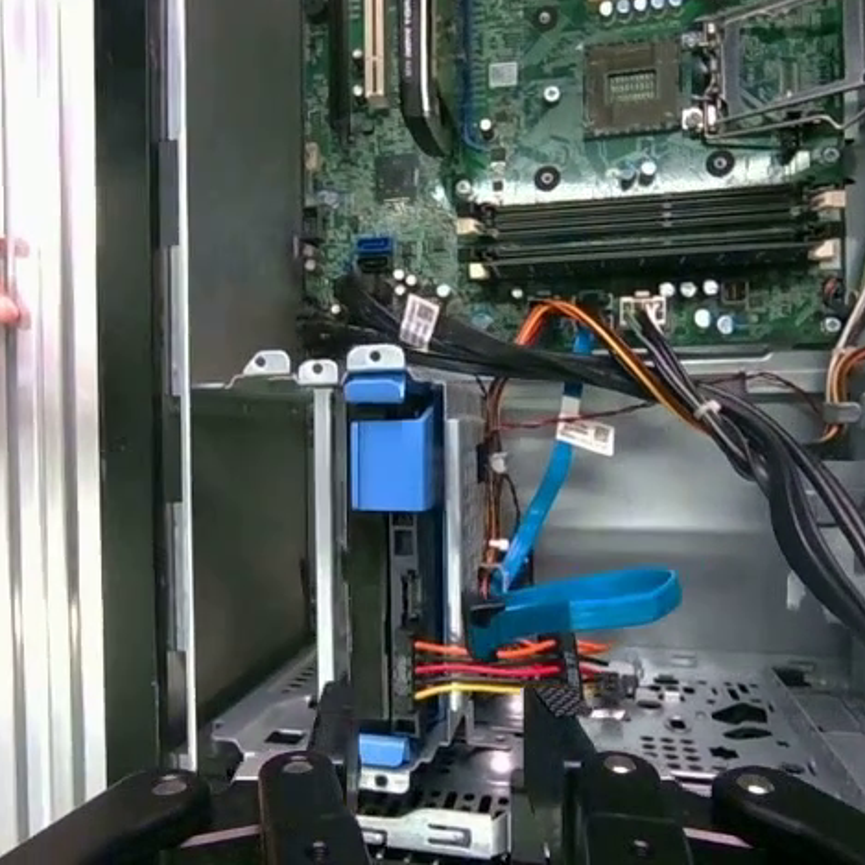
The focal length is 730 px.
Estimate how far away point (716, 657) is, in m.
0.342
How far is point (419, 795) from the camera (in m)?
0.229
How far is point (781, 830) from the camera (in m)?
0.097
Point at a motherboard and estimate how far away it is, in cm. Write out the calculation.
Location: (519, 141)
Edge pixels: (305, 164), (847, 164)
Apparent span = 847 - 305 = 542 px
Physical span ≈ 24.6 cm
Distance = focal length * physical span / apparent span = 730 * 24.6 / 542 = 33.1 cm
